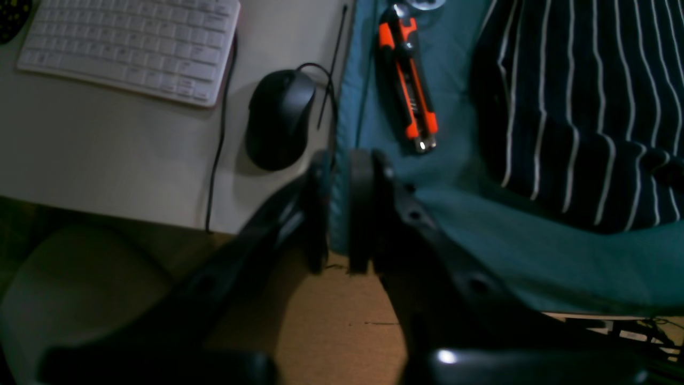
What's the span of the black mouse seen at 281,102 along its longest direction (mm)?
~102 millimeters
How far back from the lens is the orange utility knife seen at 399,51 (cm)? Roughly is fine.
~29 centimeters
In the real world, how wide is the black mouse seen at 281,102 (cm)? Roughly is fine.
~6 centimeters
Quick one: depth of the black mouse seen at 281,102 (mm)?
~280 millimeters
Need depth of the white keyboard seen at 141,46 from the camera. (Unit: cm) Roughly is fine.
~32 centimeters
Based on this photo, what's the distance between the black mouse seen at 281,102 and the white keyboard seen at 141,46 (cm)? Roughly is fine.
~19 centimeters
